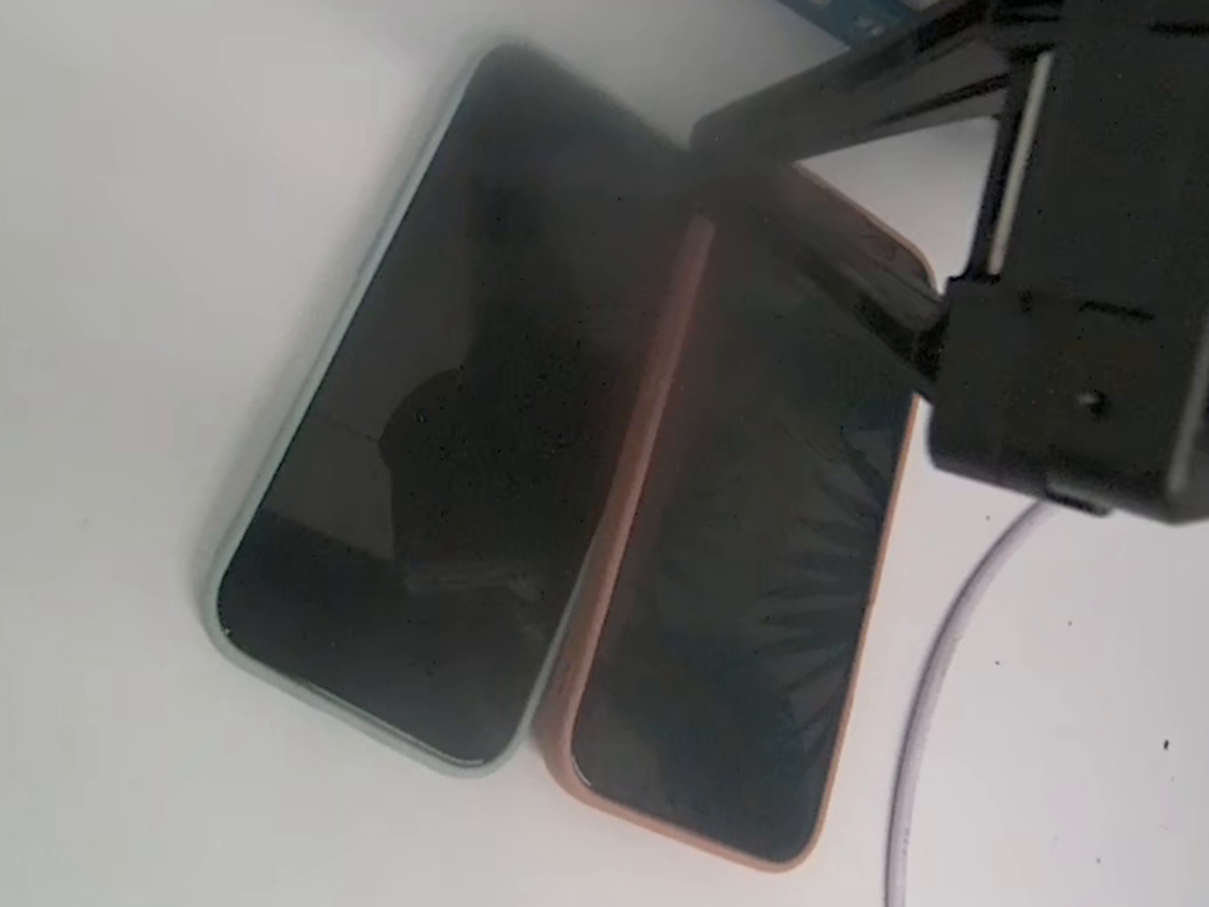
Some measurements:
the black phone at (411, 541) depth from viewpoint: 24.3 cm
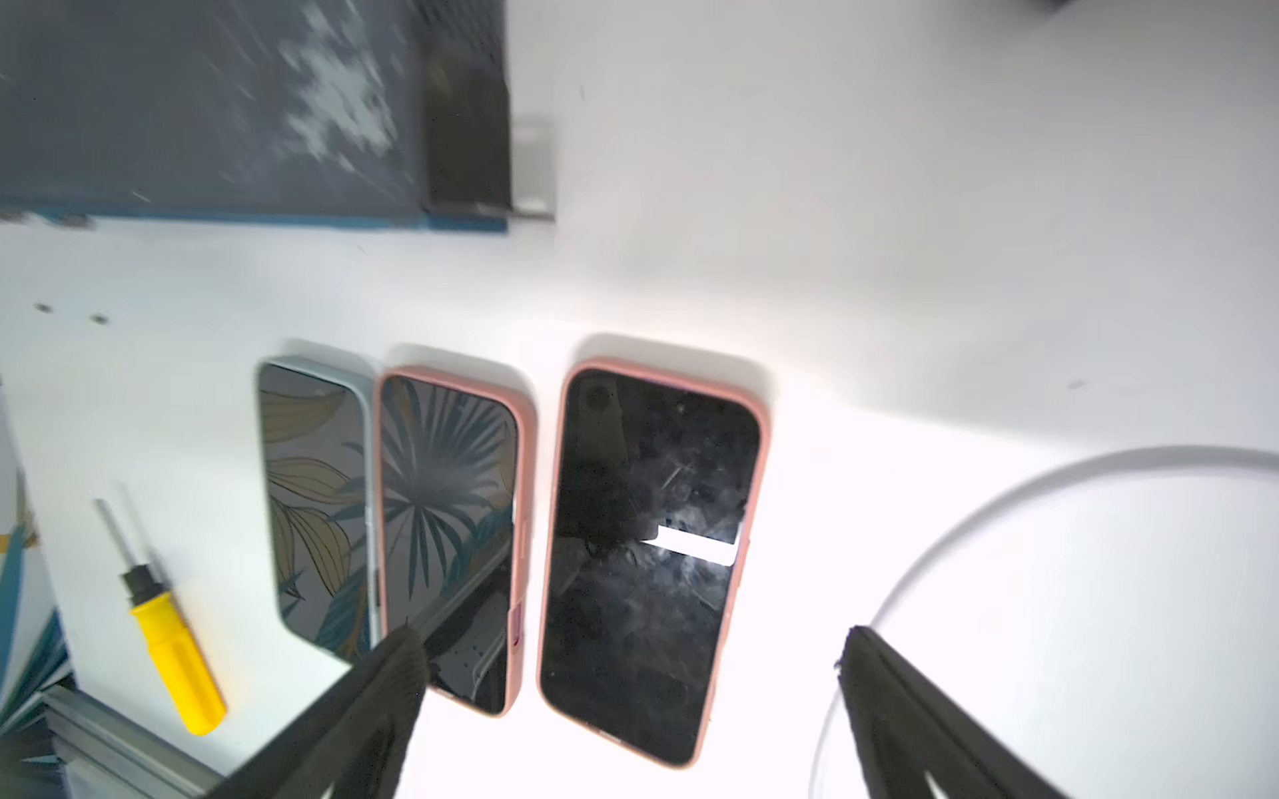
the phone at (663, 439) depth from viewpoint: 15.7 cm
